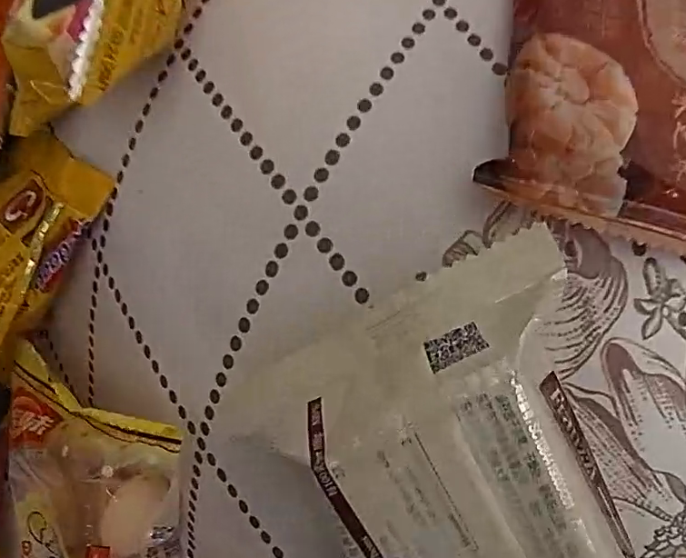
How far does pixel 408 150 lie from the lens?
0.108 m

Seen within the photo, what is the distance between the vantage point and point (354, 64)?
11.1cm

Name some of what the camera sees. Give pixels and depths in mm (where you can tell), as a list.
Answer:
- clear white packet [456, 495]
- dotted white cloth [363, 32]: 110 mm
- brown packet [638, 86]

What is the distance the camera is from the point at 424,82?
4.16 inches

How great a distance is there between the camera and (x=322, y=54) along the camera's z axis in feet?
0.372
